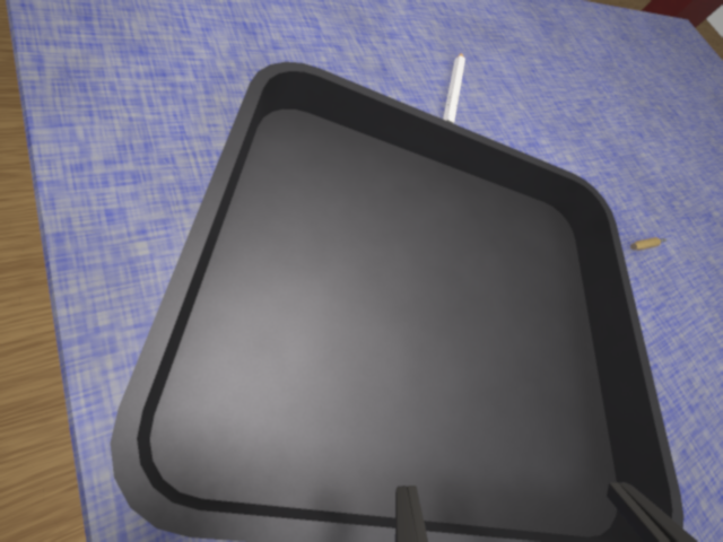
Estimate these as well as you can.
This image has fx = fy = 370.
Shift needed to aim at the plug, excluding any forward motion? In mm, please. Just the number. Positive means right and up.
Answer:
(186, 28)
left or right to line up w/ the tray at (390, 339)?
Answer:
left
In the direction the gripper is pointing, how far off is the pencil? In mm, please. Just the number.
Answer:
220
